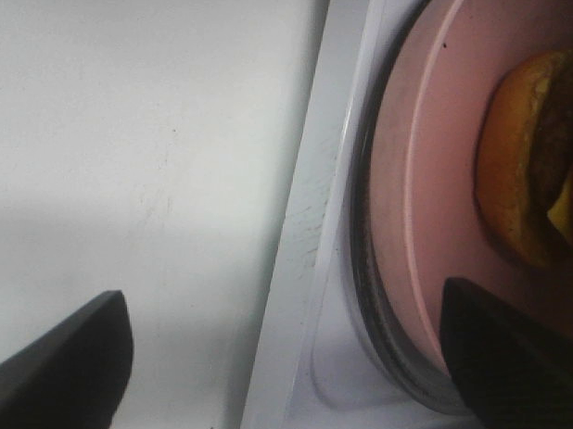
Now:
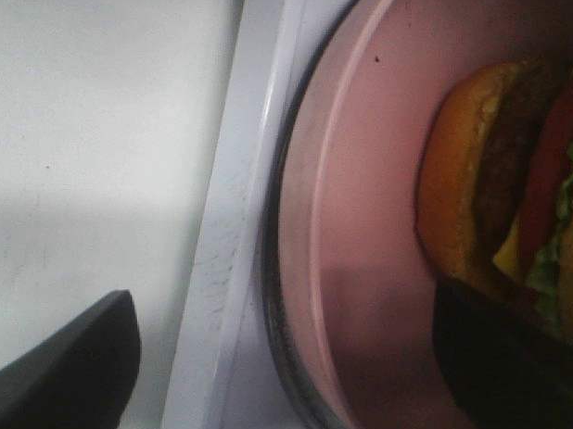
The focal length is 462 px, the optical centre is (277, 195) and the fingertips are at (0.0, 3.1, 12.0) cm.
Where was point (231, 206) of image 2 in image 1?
[322, 165]
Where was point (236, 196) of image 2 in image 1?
[327, 157]
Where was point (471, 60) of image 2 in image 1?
[521, 51]
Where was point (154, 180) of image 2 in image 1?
[251, 148]
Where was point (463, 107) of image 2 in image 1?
[518, 88]
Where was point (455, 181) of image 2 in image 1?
[512, 149]
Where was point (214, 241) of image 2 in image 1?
[306, 196]
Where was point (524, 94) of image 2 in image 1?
[572, 76]
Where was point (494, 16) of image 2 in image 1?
[541, 13]
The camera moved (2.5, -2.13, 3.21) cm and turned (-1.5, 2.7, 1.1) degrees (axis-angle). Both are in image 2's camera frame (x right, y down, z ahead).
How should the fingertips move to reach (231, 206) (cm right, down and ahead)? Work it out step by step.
In image 1: (322, 165)
Lens distortion: small
Without the rotation = (322, 165) rotated by (1.5, -2.7, -1.1) degrees = (299, 152)
Shift in x = 299 - 231 = 68 px
Pixels from centre = 299 - 277 = 22 px
Depth = (focal length · move right - pixels from centre · move ahead) / shift = (462 · 2.5 - 22 · 3.21) / 68 = (1155 - 70.62) / 68 = 1084.38 / 68 = 15.9 cm
Right of the camera = (x - centre x) · depth / focal length = (231 - 277) · 15.9 / 462 = -1.6 cm
Down from the camera = (y - centre y) · depth / focal length = (206 - 195) · 15.9 / 462 = 0.4 cm
Offset = (right, down, depth) - fingertips = (-1.6, 0.4, 15.9) - (0.0, 3.1, 12.0) = (-1.6, -2.7, 3.9) cm
Between the fingers? no
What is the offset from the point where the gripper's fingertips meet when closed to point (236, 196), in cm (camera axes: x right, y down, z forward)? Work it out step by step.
In image 1: (327, 157)
Lens distortion: small
Without the rotation = (327, 157) rotated by (1.5, -2.7, -1.1) degrees = (304, 144)
Shift in x = 304 - 236 = 68 px
Pixels from centre = 304 - 277 = 27 px
Depth = (focal length · move right - pixels from centre · move ahead) / shift = (462 · 2.5 - 27 · 3.21) / 68 = (1155 - 86.67) / 68 = 1068.33 / 68 = 15.7 cm
Right of the camera = (x - centre x) · depth / focal length = (236 - 277) · 15.7 / 462 = -1.4 cm
Down from the camera = (y - centre y) · depth / focal length = (196 - 195) · 15.7 / 462 = 0.0 cm
Offset = (right, down, depth) - fingertips = (-1.4, 0.0, 15.7) - (0.0, 3.1, 12.0) = (-1.4, -3.1, 3.7) cm
Between the fingers? no
